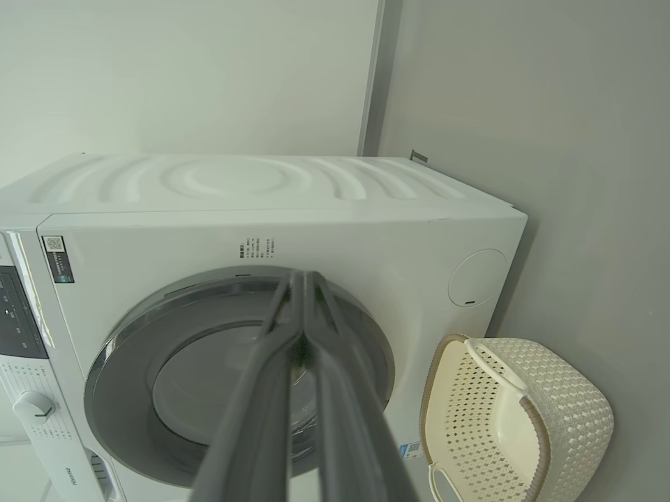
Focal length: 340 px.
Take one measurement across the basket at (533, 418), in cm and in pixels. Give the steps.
Actual span ~ 26.5 cm
Endpoints: (420, 418), (613, 418)
Span in the image = 613 - 420 = 193 px
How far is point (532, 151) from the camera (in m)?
0.509
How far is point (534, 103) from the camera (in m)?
0.501
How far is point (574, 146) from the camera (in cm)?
44.3
